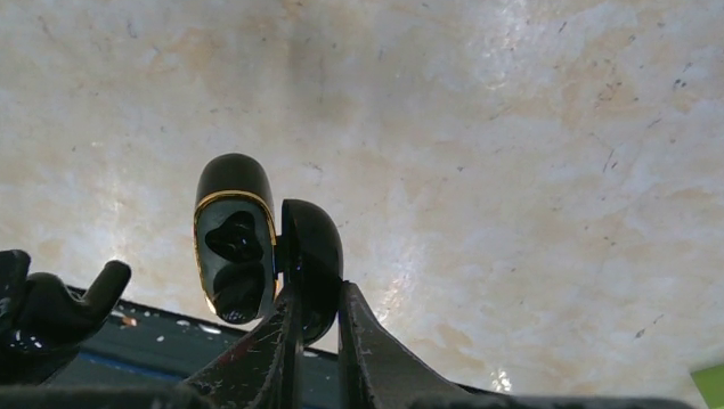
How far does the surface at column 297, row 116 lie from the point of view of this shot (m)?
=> 0.227m
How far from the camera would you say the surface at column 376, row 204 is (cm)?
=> 25.2cm
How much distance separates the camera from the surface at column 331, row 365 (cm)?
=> 33.0cm
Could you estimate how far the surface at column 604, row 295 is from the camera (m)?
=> 0.278m
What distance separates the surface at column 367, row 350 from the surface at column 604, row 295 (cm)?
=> 23.2cm
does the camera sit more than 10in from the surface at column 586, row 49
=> no
